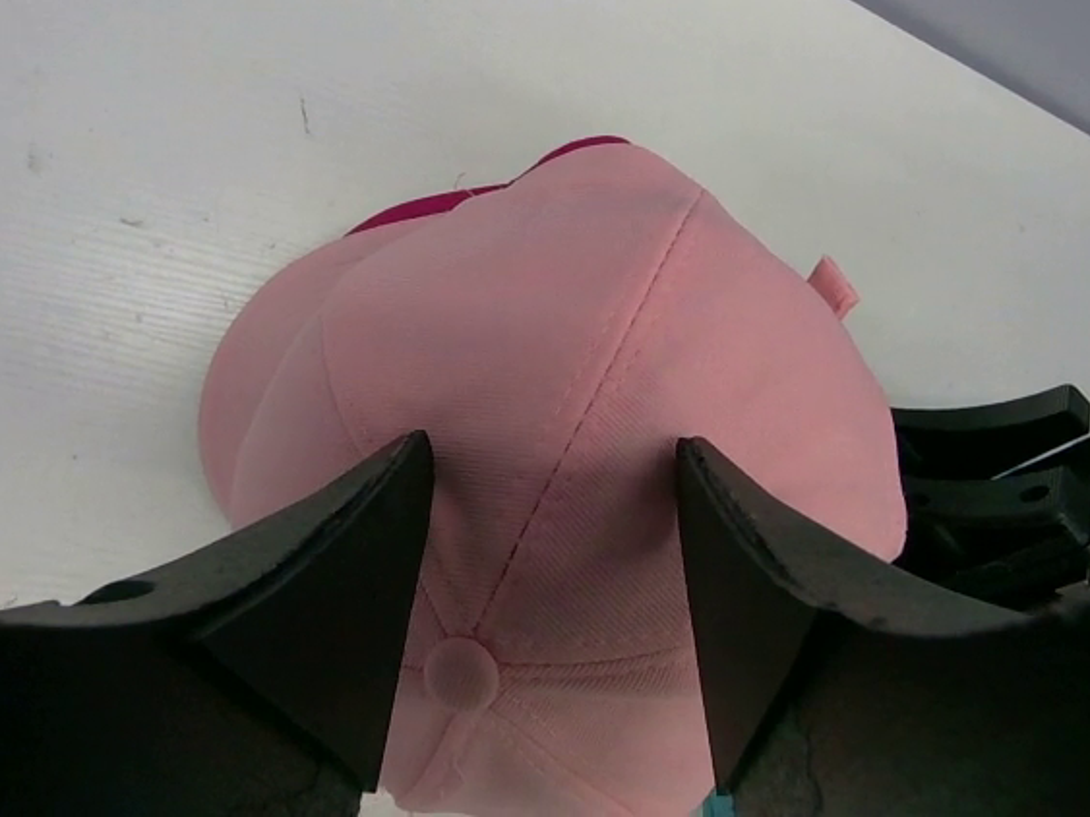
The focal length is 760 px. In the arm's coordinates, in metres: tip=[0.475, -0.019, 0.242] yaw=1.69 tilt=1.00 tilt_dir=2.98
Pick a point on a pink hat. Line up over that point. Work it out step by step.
Pink hat: at (566, 324)
Spot straight below the gripper: (555, 448)
Gap right in the image ≈ 0.001 m
Gap up in the image ≈ 0.025 m
Image right, in the arm's axes = (cos(yaw), sin(yaw)) = (cos(1.69), sin(1.69)) = (-0.119, 0.993)
Image up, in the arm's axes = (-sin(yaw), cos(yaw)) = (-0.993, -0.119)
Move = gap right * image right + gap up * image up = 0.001 * (-0.119, 0.993) + 0.025 * (-0.993, -0.119) = (-0.025, -0.002) m
New position = tip + move = (0.475, -0.019) + (-0.025, -0.002) = (0.450, -0.021) m
Distance to move = sqrt((-0.025)^2 + (-0.002)^2) = 0.025 m
Lined up before moving (within 0.02 m)? 0.025 >= 0.02, so no
